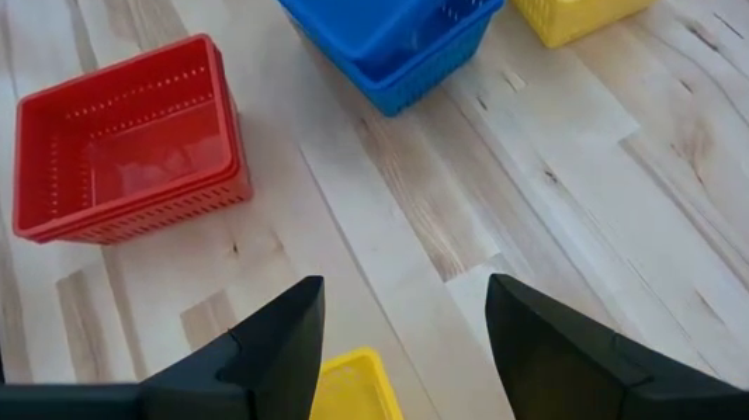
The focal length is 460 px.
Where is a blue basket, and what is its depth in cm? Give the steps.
Location: (395, 83)
Edge pixels: (352, 80), (495, 12)
Size in the image = √((495 − 352)² + (80 − 12)²) = 158 px
Physical size ≈ 10.8 cm
Depth = focal length × physical size ÷ size in the image = 460 × 10.8 ÷ 158 = 31.4 cm
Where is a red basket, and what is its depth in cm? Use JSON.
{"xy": [129, 151], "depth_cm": 38.9}
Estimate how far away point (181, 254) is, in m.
0.356
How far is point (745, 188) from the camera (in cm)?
29.3
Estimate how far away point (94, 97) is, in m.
0.359
